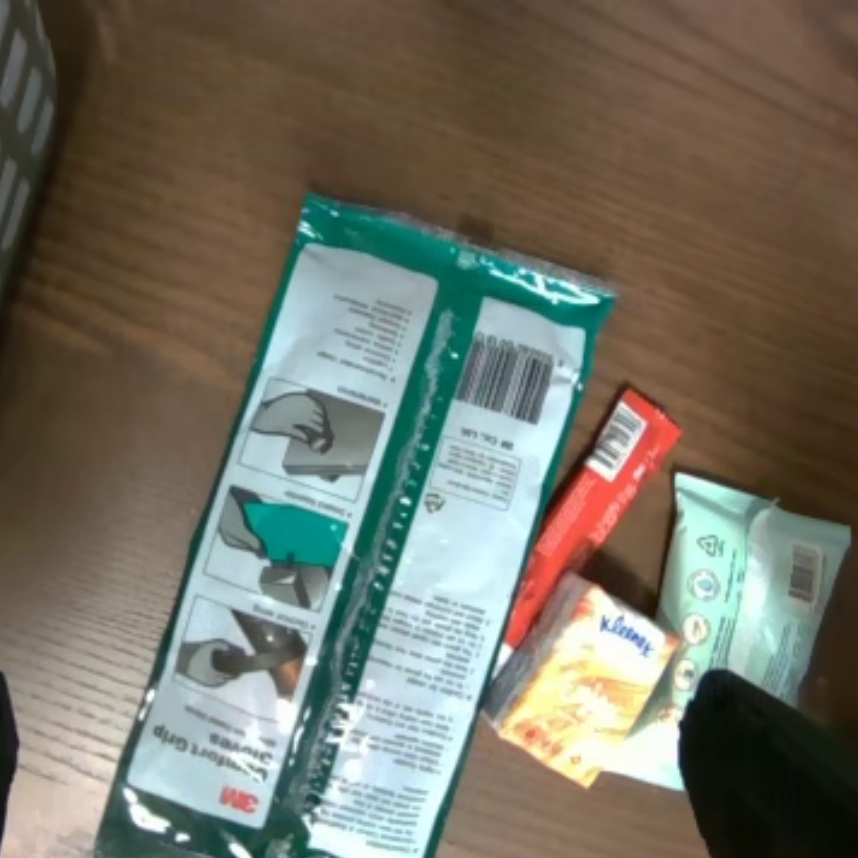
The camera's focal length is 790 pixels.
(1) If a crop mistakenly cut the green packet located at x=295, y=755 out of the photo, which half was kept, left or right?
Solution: Right.
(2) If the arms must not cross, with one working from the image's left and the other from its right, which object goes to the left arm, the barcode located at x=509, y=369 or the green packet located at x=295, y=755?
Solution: The green packet.
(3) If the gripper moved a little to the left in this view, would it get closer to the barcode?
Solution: No.
